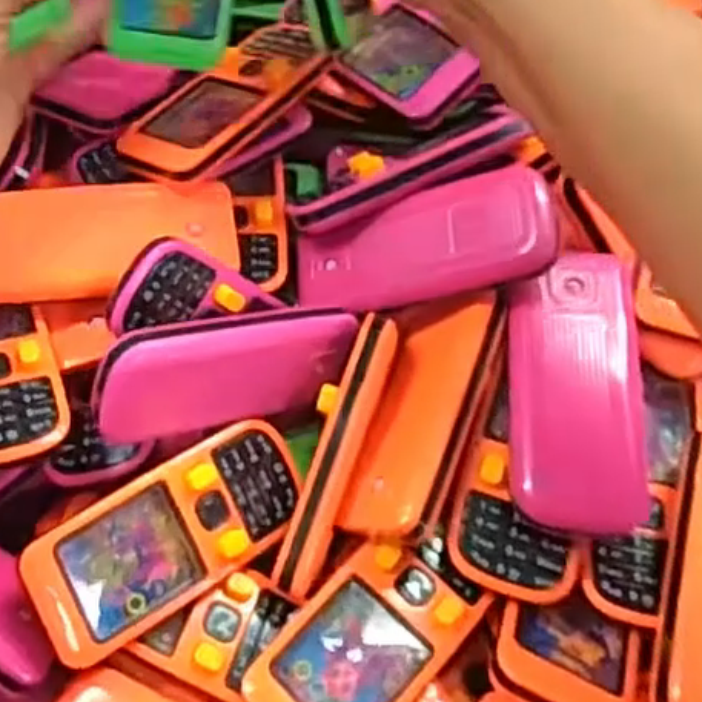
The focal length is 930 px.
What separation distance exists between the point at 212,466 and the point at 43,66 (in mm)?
173

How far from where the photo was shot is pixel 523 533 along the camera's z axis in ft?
1.119

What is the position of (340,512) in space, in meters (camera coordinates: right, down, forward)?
(-0.005, 0.057, 0.352)

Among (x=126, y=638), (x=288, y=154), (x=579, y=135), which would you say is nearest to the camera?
(x=579, y=135)

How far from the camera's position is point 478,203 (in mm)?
353

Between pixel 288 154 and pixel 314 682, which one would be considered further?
pixel 288 154

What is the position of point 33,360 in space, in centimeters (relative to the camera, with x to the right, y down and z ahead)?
(-11.5, 0.4, 33.0)

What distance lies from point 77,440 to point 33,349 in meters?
0.039

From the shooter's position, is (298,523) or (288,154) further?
(288,154)

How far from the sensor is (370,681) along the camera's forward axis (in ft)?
1.098

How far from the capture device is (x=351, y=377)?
34.7 centimetres

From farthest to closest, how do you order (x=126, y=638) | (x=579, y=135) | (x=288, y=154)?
(x=288, y=154), (x=126, y=638), (x=579, y=135)

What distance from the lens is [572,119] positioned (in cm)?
27.4

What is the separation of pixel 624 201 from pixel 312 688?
0.188 m

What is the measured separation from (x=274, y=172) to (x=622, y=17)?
18.0cm

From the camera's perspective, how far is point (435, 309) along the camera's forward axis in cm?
38.7

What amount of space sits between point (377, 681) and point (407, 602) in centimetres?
2.7

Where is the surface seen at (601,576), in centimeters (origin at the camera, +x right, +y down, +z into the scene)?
(8.4, 7.5, 34.6)

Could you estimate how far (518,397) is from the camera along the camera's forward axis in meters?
0.343

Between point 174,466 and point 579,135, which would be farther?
point 174,466

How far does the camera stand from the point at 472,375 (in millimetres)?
348

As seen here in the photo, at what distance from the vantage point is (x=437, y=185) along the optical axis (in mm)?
362

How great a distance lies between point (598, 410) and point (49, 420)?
0.621 feet
